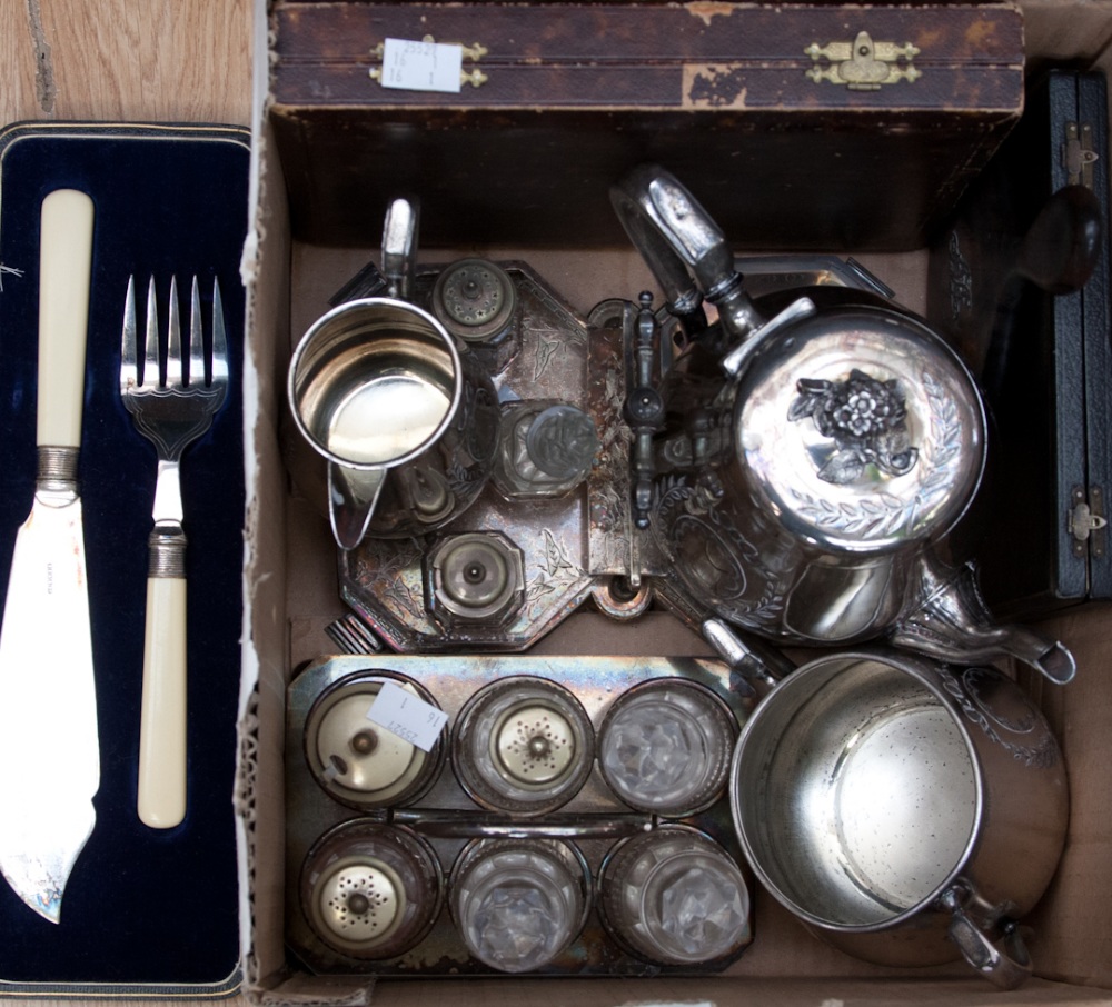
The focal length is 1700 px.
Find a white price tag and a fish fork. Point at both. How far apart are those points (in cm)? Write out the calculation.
White price tag: pixel (407, 716), depth ≈ 69.5 cm
Fish fork: pixel (169, 428), depth ≈ 73.5 cm
Offset across the image ≈ 15.9 cm
Depth offset = 73.5 − 69.5 = 4.0 cm
Straight-line distance = √(offset across the image² + depth offset²) = √(15.9² + 4.0²) = 16.4 cm
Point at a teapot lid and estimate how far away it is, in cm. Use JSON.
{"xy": [860, 430], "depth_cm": 62.6}
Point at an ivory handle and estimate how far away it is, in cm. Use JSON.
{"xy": [63, 313], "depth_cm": 73.6}
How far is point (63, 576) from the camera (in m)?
0.728
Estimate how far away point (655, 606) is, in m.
0.753
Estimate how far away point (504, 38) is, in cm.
64.9
